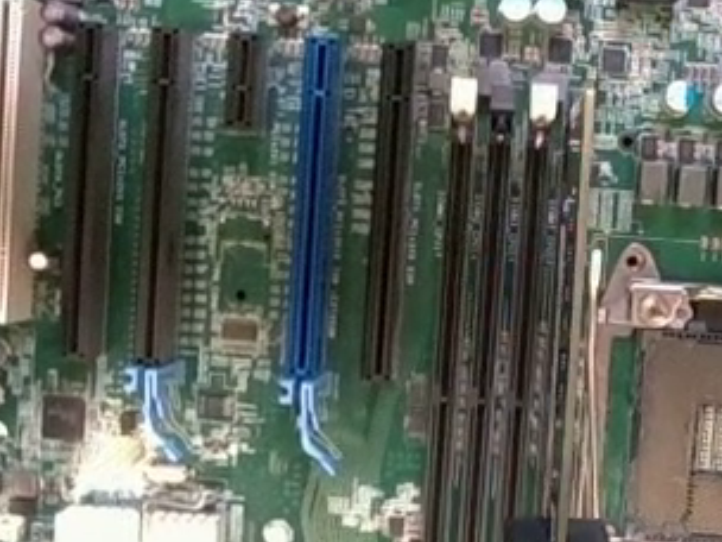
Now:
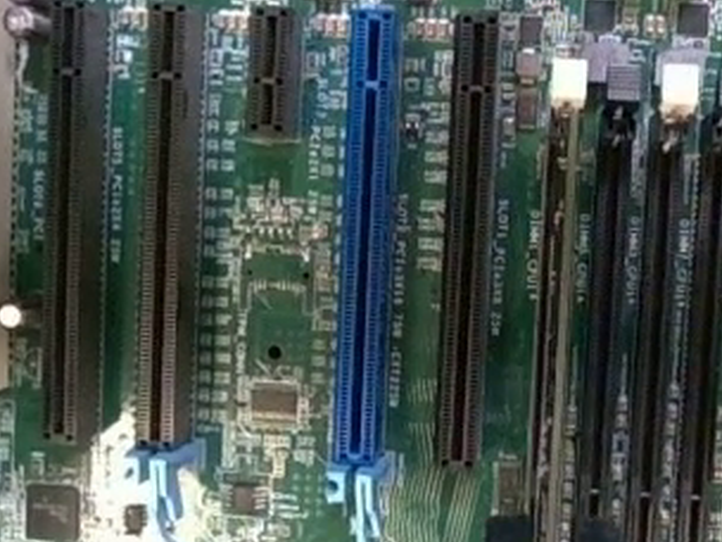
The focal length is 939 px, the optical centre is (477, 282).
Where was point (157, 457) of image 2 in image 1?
[150, 370]
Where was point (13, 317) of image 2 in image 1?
[40, 262]
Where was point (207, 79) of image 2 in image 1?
[194, 85]
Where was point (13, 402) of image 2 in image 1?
[34, 331]
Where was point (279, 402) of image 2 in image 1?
[243, 333]
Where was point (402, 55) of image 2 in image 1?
[343, 72]
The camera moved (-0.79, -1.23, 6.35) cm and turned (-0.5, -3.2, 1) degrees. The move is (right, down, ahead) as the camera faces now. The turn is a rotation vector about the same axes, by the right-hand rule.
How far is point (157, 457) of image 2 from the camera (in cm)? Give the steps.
In image 1: (150, 370)
Lens distortion: small
Corrected for the turn = (150, 370) rotated by (0.5, 3.2, -1) degrees = (209, 365)
Disparity in y = 365 − 457 = -92 px
Pixels from centre = 365 − 282 = 83 px
Depth = (focal length × move down − pixels from centre × move ahead) / disparity = (939 × (-1.23) − 83 × 6.35) / (-92) = (-1154.97 − 527.05) / (-92) = -1682.02 / (-92) = 18.3 cm
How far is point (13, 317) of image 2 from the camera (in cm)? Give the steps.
In image 1: (40, 262)
Lens distortion: small
Corrected for the turn = (40, 262) rotated by (0.5, 3.2, -1) degrees = (102, 261)
Disparity in x = 102 − 13 = 89 px
Pixels from centre = 102 − 477 = -375 px
Depth = (focal length × move right − pixels from centre × move ahead) / disparity = (939 × (-0.79) − (-375) × 6.35) / 89 = (-741.81 − (-2381.25)) / 89 = 1639.44 / 89 = 18.4 cm
